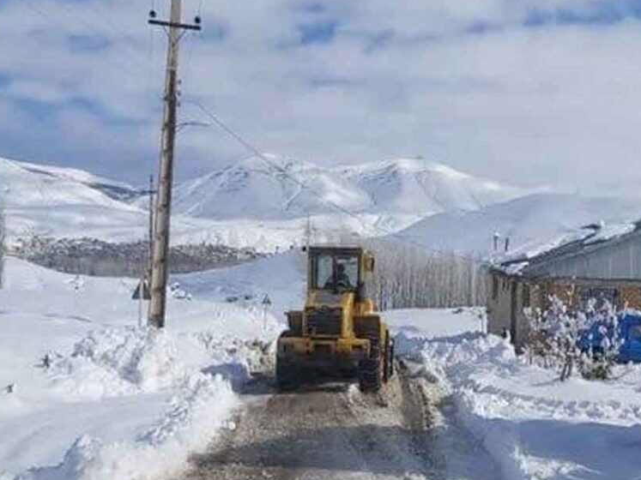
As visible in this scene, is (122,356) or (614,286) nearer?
(122,356)

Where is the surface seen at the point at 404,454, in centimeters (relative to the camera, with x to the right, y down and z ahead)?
(112, 288, 1336)

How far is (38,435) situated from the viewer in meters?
13.4

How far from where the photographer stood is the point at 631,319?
30108 mm

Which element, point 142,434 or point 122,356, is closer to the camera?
point 142,434

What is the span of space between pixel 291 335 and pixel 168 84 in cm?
727

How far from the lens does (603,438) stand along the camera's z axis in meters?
13.5

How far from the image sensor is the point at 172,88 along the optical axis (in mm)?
24648

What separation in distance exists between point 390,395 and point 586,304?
35.8 feet

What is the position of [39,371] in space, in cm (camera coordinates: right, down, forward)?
(-503, 236, 1822)

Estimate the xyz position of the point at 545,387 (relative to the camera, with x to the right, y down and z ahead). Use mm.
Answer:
(4610, 3037, 20368)

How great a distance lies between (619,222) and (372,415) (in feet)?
75.8

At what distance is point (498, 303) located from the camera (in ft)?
132

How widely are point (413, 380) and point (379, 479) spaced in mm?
11726

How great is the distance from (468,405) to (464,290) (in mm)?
60202

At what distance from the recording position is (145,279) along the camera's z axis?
109 ft

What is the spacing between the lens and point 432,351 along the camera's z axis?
3200 centimetres

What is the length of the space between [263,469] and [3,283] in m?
59.5

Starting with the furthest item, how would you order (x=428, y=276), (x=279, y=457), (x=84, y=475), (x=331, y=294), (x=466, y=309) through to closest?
1. (x=428, y=276)
2. (x=466, y=309)
3. (x=331, y=294)
4. (x=279, y=457)
5. (x=84, y=475)

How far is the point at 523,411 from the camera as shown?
56.2 ft

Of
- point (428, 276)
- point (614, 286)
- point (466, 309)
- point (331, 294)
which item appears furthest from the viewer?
point (428, 276)

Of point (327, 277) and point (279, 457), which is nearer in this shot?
point (279, 457)

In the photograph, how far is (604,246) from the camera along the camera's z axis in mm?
31971
